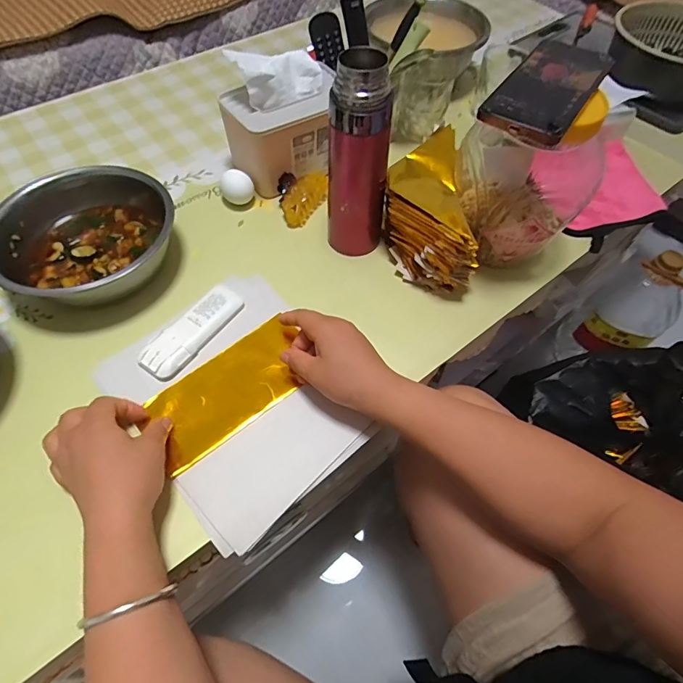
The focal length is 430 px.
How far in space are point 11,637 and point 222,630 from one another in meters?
0.609

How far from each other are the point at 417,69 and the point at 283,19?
89.3 centimetres

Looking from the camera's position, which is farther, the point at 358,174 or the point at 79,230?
the point at 79,230

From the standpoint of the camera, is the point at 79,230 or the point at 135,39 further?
the point at 135,39

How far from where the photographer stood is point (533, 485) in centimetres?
34.0

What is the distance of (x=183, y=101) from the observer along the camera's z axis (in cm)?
71.6

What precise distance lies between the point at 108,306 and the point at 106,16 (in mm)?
947

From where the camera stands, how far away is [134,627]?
11.42 inches

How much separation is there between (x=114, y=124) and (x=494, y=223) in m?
0.608

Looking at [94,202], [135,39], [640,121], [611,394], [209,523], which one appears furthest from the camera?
[135,39]

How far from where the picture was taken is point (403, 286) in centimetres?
51.7

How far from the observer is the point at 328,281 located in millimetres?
542

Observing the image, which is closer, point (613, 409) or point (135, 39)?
point (613, 409)

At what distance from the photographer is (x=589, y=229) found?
1.837 ft

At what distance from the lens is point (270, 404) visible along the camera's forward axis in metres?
0.424

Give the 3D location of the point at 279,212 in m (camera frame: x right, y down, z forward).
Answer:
(-0.084, -0.176, 0.580)

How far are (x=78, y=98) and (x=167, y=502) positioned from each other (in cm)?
72.2

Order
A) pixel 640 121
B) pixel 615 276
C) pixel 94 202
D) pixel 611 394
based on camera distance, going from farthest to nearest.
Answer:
pixel 615 276 → pixel 611 394 → pixel 640 121 → pixel 94 202

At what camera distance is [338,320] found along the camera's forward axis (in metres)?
0.407

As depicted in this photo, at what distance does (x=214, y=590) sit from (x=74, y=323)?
391 millimetres

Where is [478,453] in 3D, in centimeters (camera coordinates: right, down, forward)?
(11.5, 9.4, 35.7)

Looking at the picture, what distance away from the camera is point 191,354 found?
1.483 ft

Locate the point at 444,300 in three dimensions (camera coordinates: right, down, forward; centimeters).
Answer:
(12.3, -4.9, 50.8)
